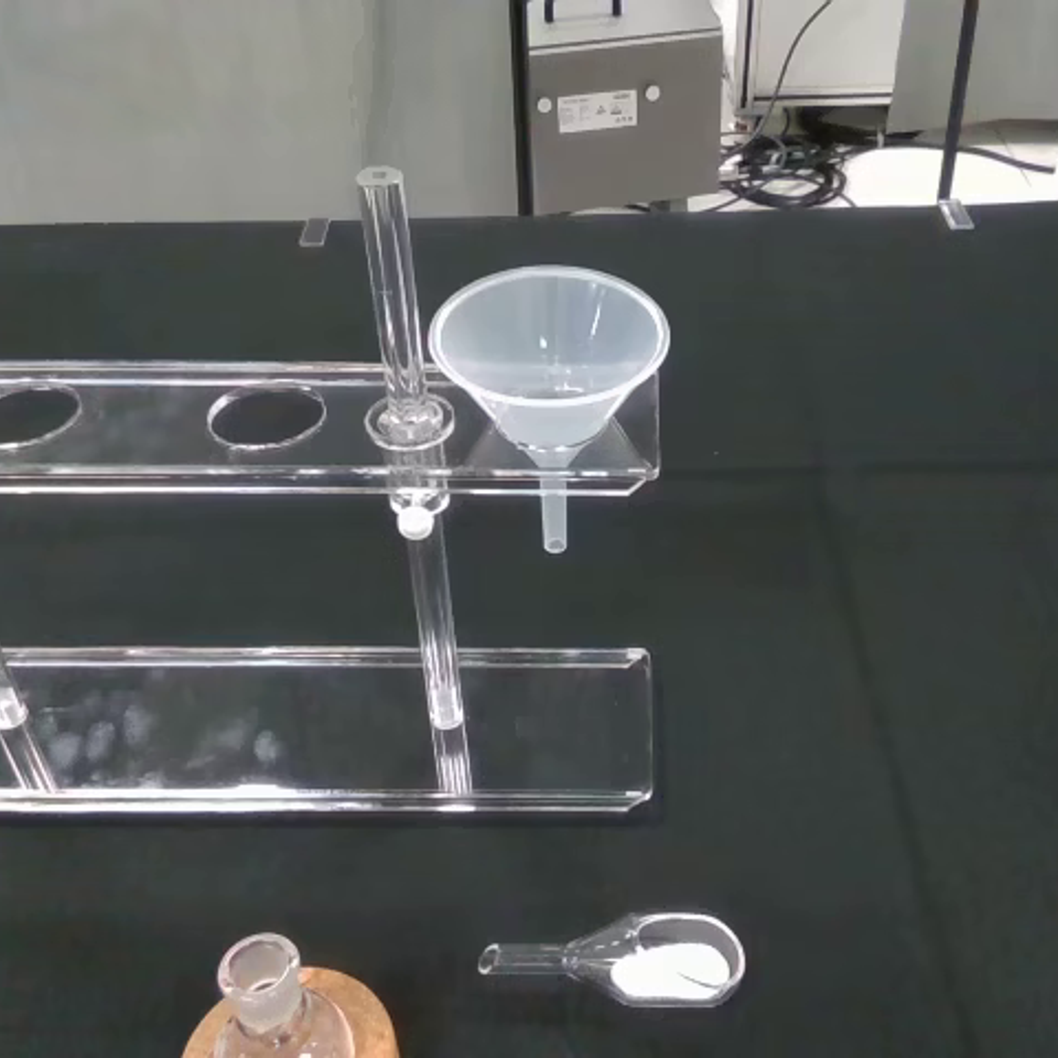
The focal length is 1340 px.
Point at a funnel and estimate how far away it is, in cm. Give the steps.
Pixel: (552, 375)
Edge pixels: (494, 430), (669, 326)
Size in the image = sqrt((669 - 494)**2 + (430 - 326)**2) = 204 px
Actual size ~ 7.6 cm
Depth = focal length * actual size / size in the image = 1340 * 7.6 / 204 = 49.9 cm
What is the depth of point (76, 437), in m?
0.520
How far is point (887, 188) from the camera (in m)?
2.356
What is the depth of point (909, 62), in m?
2.295
